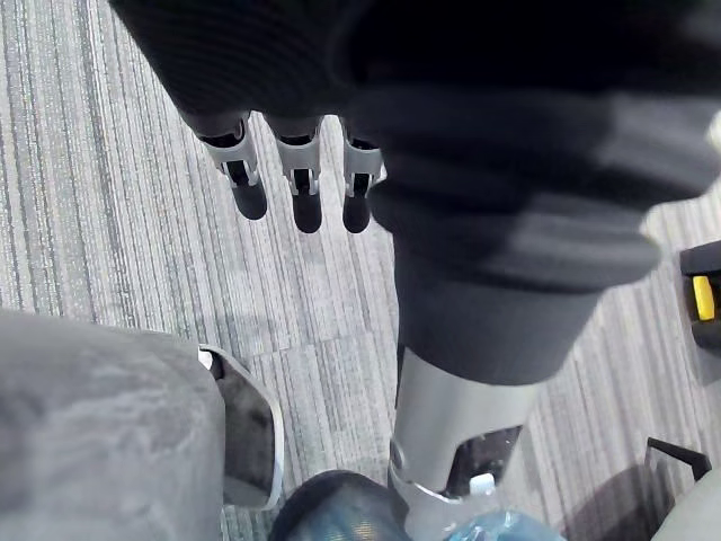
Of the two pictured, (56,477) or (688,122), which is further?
(56,477)

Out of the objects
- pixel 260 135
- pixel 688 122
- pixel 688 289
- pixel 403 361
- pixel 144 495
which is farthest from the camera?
pixel 688 289

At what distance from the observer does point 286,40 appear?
0.171ft

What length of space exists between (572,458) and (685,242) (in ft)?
2.563

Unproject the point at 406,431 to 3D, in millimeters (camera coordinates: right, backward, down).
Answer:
(9, -87, 39)

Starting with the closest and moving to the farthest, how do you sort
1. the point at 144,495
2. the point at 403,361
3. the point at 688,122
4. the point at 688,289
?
the point at 688,122 → the point at 403,361 → the point at 144,495 → the point at 688,289

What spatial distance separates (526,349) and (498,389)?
1.2 cm

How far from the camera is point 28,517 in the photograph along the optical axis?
0.283 feet

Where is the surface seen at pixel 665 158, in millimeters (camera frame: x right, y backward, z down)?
(40, -46, -17)

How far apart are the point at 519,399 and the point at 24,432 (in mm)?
128

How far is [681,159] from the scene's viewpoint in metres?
0.048

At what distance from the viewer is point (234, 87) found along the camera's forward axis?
0.066 metres

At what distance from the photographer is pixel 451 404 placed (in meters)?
0.074

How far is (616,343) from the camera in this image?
784 millimetres

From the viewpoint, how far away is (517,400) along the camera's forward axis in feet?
0.235

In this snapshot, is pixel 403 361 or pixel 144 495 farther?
pixel 144 495

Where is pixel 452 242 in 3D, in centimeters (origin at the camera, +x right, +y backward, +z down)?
(1.4, -5.6, -0.6)

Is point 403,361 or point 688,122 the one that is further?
point 403,361

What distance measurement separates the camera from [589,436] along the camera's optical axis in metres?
0.700

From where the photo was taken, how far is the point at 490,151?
0.159 feet

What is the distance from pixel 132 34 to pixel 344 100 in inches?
1.59

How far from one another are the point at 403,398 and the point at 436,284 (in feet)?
0.119
